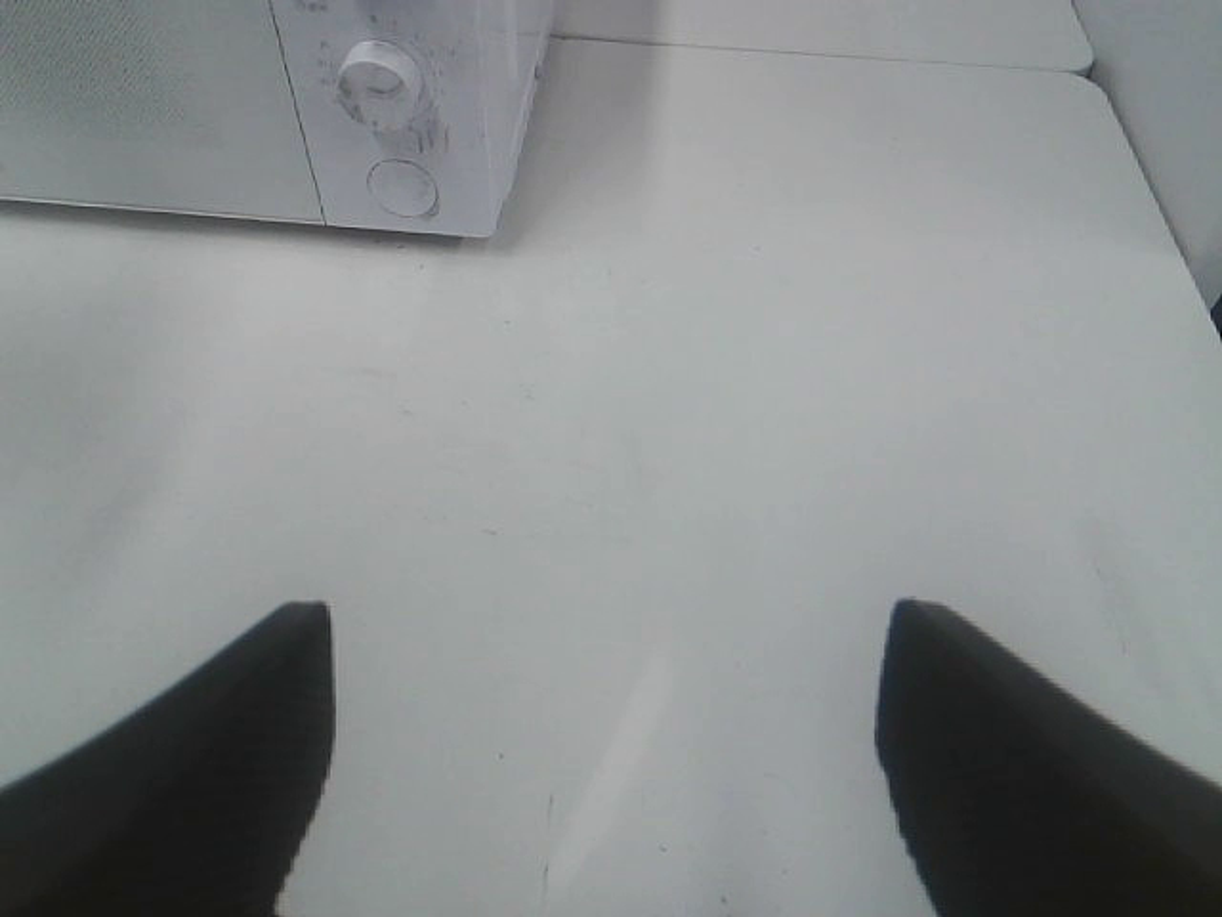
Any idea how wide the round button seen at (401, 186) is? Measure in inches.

1.4 in

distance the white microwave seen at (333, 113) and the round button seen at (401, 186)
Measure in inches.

1.9 in

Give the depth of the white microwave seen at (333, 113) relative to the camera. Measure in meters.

0.466 m

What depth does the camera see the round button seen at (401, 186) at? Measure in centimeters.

49.7 cm

